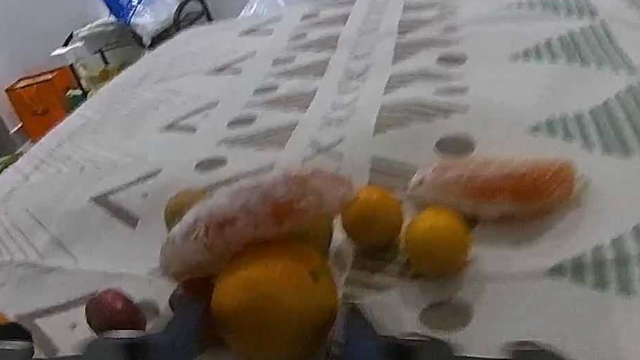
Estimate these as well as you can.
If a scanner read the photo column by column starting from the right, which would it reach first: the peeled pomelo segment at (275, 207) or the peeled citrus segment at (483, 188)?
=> the peeled citrus segment
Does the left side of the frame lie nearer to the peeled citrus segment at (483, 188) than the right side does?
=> no
